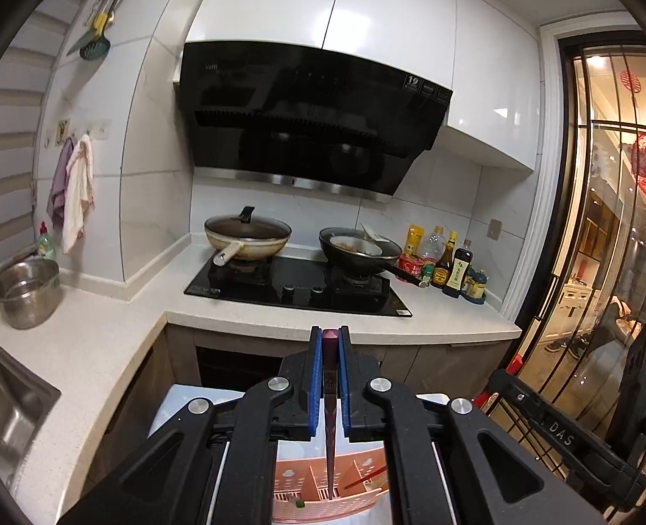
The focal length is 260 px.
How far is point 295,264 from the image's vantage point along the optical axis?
1122 mm

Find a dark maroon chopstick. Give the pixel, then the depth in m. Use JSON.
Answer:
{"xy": [329, 413], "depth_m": 0.113}

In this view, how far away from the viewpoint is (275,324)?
2.252 feet

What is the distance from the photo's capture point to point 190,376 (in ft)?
2.40

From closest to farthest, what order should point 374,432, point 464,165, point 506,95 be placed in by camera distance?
point 374,432, point 506,95, point 464,165

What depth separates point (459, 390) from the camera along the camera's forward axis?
937 mm

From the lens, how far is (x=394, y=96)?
0.68m

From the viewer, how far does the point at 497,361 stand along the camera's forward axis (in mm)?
911

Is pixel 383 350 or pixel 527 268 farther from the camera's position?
pixel 527 268

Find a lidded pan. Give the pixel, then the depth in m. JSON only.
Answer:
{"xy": [248, 236], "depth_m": 0.823}

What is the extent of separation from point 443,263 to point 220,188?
43.01 inches

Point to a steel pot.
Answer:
(26, 293)

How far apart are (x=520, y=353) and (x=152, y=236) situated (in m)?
1.56

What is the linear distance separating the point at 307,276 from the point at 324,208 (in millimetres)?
351

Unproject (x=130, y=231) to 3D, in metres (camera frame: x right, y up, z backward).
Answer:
(-0.560, 0.091, -0.605)

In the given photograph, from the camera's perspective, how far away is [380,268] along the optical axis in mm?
906

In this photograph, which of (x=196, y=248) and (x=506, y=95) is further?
(x=196, y=248)

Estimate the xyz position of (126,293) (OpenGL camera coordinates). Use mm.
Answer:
(-568, -88, -595)

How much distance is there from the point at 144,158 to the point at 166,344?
1.846ft

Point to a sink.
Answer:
(15, 405)

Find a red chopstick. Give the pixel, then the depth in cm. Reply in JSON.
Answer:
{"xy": [366, 478], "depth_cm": 27.1}

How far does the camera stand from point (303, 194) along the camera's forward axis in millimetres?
1150

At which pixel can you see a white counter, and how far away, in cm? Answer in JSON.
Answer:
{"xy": [117, 328], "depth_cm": 48.8}
